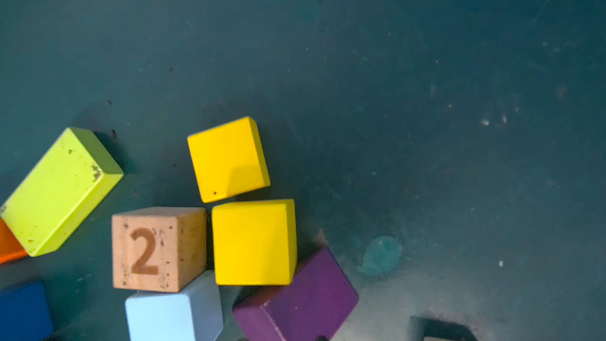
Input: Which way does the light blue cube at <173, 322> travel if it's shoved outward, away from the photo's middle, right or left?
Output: left
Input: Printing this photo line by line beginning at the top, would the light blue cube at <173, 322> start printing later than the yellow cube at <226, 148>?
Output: yes
